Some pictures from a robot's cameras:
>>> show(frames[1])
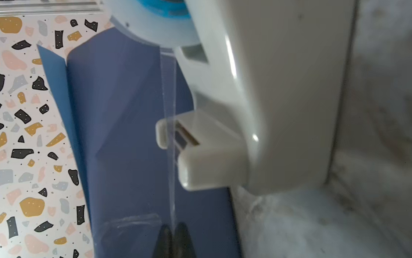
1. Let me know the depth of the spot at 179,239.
~0.087 m
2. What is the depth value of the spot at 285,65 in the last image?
~0.064 m
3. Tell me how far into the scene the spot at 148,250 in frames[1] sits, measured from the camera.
~0.124 m
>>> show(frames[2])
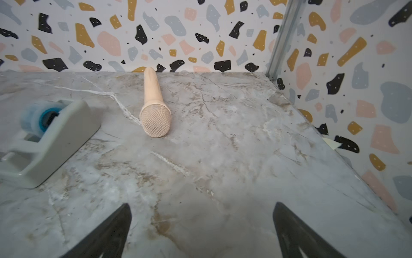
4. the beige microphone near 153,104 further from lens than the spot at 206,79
nope
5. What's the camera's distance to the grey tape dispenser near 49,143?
~0.179 m
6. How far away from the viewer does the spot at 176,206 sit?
~0.168 m
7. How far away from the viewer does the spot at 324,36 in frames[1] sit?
~0.065 m
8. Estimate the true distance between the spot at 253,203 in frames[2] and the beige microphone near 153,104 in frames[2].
~0.187 m
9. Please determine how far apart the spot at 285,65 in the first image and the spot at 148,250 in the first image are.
~0.104 m
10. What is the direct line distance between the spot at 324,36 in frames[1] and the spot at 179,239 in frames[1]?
~0.072 m
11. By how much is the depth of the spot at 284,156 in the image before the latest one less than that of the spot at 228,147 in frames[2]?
0.159 m
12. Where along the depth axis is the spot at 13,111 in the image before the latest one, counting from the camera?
~0.649 m
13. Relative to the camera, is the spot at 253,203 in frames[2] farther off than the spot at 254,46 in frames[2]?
nope
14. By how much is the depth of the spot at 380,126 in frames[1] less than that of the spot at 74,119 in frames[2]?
0.136 m
